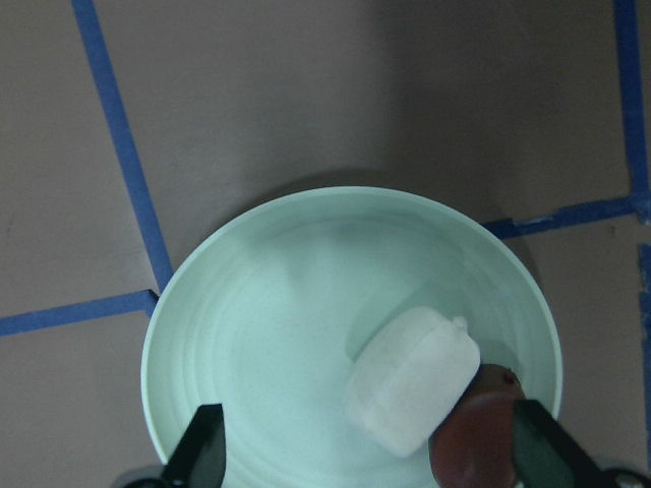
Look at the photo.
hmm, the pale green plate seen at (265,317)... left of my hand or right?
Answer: left
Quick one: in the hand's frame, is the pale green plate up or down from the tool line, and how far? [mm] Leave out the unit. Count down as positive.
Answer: -12
